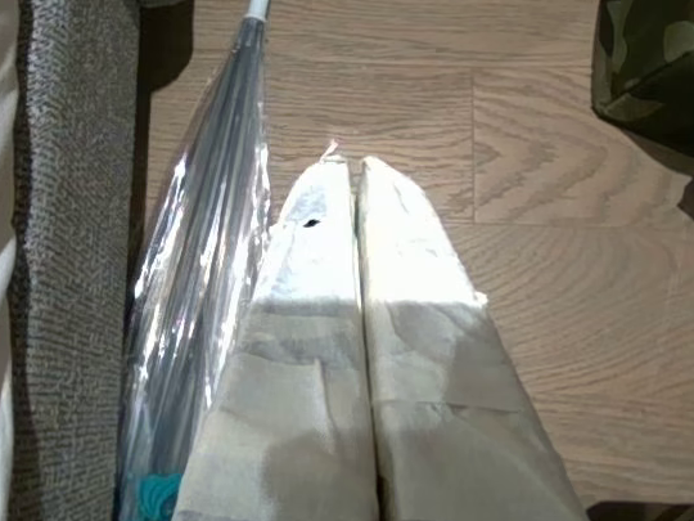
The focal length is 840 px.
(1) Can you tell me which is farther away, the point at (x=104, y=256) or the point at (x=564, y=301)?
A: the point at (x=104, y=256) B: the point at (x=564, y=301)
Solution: B: the point at (x=564, y=301)
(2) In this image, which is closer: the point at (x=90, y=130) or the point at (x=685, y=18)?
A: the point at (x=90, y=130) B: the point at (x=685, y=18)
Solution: A: the point at (x=90, y=130)
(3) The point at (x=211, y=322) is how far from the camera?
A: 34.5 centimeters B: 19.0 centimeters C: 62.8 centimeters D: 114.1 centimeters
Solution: C: 62.8 centimeters
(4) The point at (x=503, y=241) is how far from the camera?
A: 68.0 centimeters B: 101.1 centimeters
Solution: A: 68.0 centimeters
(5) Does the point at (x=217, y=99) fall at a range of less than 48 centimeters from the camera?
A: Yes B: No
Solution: B: No
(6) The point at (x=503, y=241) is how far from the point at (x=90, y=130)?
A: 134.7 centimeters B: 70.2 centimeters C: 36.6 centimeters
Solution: C: 36.6 centimeters
